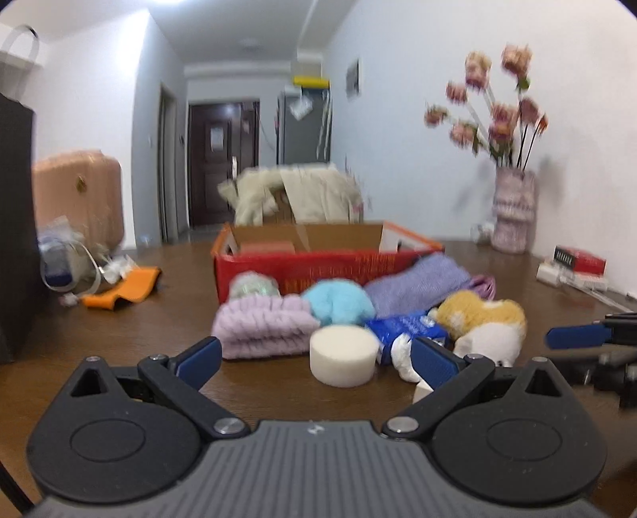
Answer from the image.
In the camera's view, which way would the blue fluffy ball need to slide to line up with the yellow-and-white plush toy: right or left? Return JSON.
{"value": "right"}
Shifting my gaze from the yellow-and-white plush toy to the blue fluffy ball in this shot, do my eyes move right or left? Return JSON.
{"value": "left"}
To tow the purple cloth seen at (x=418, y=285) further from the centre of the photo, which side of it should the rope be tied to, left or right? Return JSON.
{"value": "right"}
